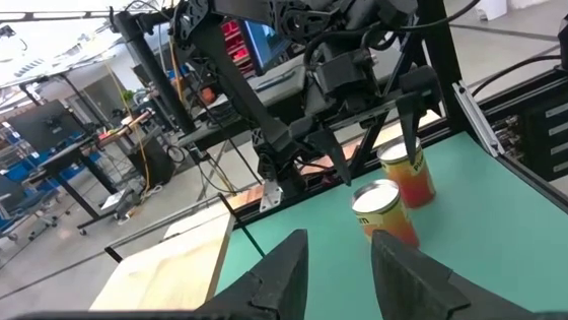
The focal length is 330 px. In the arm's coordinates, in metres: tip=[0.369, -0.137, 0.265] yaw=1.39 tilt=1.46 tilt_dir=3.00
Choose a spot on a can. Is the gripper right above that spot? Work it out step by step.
Can: at (378, 206)
Spot straight below the gripper: below the picture
Gap right in the picture ≈ 0.014 m
Gap up in the picture ≈ 0.270 m
Picture right, in the arm's axes = (cos(yaw), sin(yaw)) = (cos(1.39), sin(1.39)) = (0.180, 0.984)
Picture up, in the arm's axes = (-sin(yaw), cos(yaw)) = (-0.984, 0.180)
Move = gap right · picture right + gap up · picture up = 0.014 · (0.180, 0.984) + 0.270 · (-0.984, 0.180) = (-0.263, 0.062) m
Target = tip + move = (0.369, -0.137) + (-0.263, 0.062) = (0.106, -0.075) m
Length of the move = √((-0.263)² + 0.062²) = 0.270 m
Lined up (within 0.02 m)? 0.270 ≥ 0.02, so no
